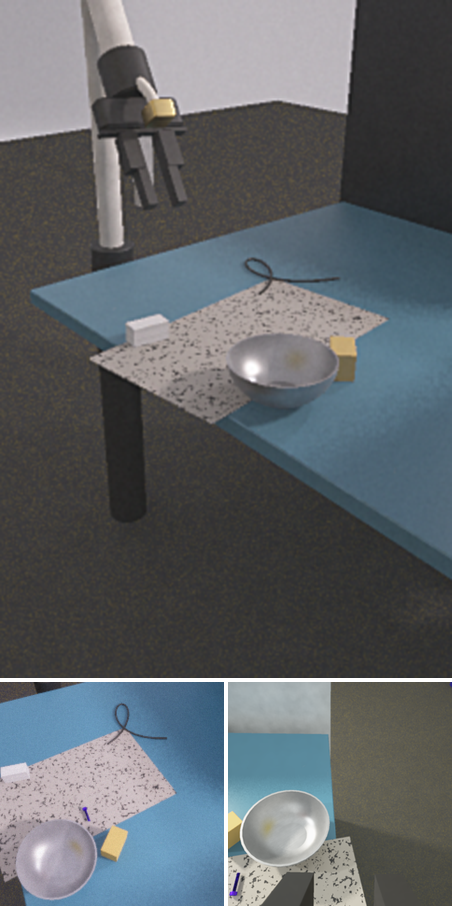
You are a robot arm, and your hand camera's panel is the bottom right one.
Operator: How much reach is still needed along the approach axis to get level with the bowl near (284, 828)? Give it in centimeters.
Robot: The bowl near (284, 828): 28.4 cm.
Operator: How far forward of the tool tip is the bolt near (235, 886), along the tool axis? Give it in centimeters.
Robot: Something like 20.6 cm.
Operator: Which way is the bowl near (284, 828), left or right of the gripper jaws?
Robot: I'm going with left.
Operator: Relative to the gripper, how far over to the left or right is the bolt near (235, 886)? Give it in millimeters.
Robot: Estimate: 189 mm left.
